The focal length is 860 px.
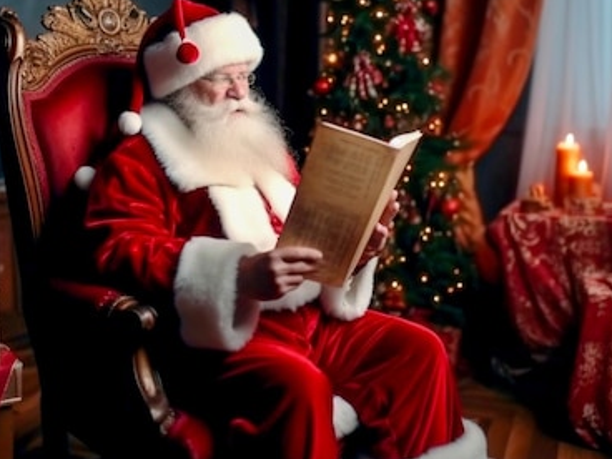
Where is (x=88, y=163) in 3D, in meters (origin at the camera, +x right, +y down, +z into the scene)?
(-0.51, -0.15, 2.00)

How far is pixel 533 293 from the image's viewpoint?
10.5 feet

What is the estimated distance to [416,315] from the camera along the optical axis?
3.44 m

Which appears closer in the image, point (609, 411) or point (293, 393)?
point (293, 393)

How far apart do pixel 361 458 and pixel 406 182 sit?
181cm

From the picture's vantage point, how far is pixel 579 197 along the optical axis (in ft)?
10.5

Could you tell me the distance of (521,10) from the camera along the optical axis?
347 cm

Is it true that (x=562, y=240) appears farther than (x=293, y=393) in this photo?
Yes

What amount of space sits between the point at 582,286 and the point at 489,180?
0.94m

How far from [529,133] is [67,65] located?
2134mm

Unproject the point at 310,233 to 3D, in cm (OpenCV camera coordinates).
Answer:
(1, 1, 156)

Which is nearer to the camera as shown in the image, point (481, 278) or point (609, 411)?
point (609, 411)

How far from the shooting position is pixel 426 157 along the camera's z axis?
3345 millimetres

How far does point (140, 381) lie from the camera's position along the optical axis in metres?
1.55

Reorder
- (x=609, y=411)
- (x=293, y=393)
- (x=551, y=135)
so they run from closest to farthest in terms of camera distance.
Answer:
(x=293, y=393)
(x=609, y=411)
(x=551, y=135)

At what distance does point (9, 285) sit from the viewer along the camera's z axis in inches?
134

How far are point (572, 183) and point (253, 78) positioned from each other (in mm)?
1557

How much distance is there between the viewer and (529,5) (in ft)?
11.3

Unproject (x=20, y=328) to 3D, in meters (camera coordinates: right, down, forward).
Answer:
(-1.15, 0.40, 3.44)

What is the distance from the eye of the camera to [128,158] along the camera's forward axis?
184cm

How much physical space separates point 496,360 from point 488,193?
758mm

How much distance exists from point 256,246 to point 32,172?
53cm

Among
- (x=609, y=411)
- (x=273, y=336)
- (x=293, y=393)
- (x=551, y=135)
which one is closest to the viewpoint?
(x=293, y=393)
